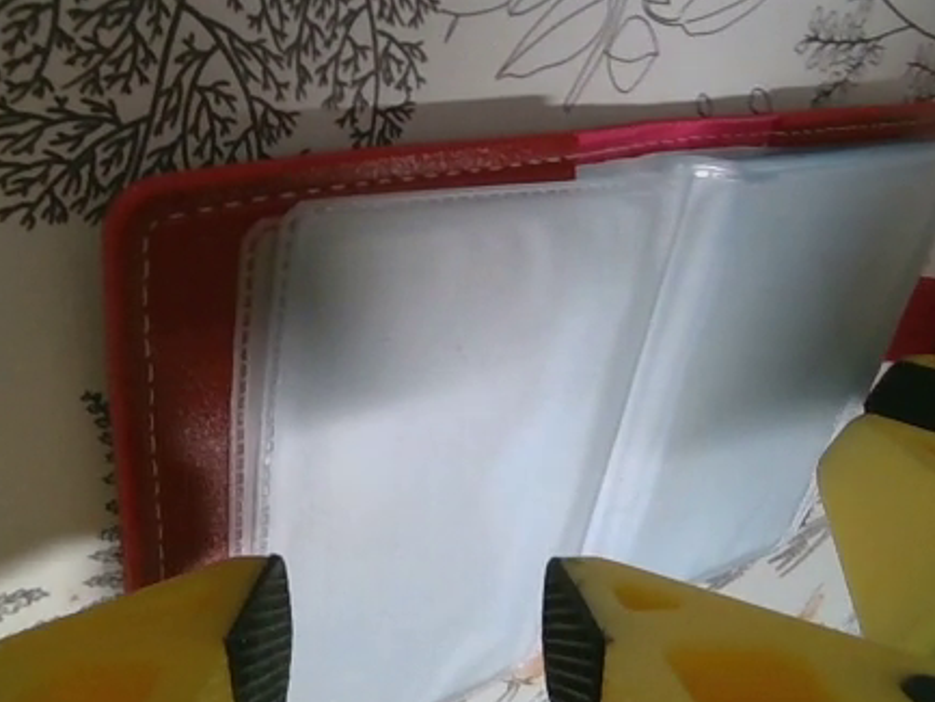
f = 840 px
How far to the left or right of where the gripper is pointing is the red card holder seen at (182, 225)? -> 2.3cm left
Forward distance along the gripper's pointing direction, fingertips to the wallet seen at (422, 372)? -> approximately 2.2cm
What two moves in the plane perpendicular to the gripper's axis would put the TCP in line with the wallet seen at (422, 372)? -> 0.1cm right and 1.6cm up
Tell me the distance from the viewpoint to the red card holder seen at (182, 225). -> approximately 8.1cm
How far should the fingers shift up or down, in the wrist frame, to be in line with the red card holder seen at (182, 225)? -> 4.2cm up
